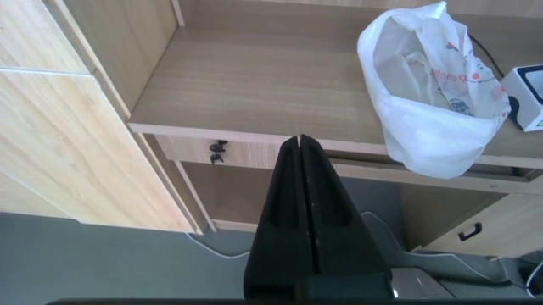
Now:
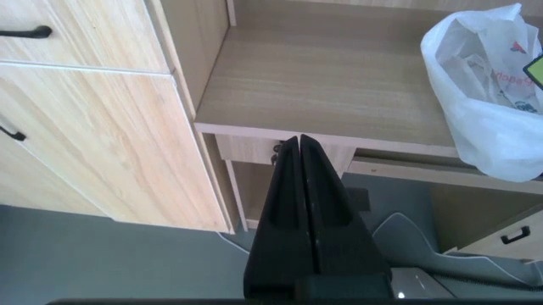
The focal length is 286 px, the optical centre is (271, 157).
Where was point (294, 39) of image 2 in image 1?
[241, 38]
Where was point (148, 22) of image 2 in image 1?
[52, 22]
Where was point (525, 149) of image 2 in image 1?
[443, 146]
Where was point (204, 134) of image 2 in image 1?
[145, 134]
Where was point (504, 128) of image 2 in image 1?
[423, 125]
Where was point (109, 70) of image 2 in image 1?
[30, 71]
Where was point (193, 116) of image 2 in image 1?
[127, 116]
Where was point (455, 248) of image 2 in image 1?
[420, 246]
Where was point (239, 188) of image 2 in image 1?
[197, 188]
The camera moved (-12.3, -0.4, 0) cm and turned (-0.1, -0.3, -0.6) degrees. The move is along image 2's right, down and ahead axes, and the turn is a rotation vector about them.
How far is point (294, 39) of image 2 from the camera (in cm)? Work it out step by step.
Same point in image 1: (241, 38)
Lens distortion: small
Without the rotation = (241, 38) rotated by (0.1, 0.3, 0.6) degrees = (244, 37)
Parallax in x = 244 - 294 = -50 px
Pixels from centre = 244 - 271 = -27 px
Depth = (focal length * move right - pixels from centre * move ahead) / parallax = (286 * (-12.3) - (-27) * 0) / (-50) = (-3517.8 - 0) / (-50) = -3517.8 / (-50) = 70.4 cm
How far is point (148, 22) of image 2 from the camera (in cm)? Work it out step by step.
Same point in image 1: (52, 22)
Lens distortion: small
Without the rotation = (52, 22) rotated by (0.1, 0.3, 0.6) degrees = (56, 20)
Parallax in x = 56 - 148 = -92 px
Pixels from centre = 56 - 271 = -215 px
Depth = (focal length * move right - pixels from centre * move ahead) / parallax = (286 * (-12.3) - (-215) * 0) / (-92) = (-3517.8 - 0) / (-92) = -3517.8 / (-92) = 38.2 cm
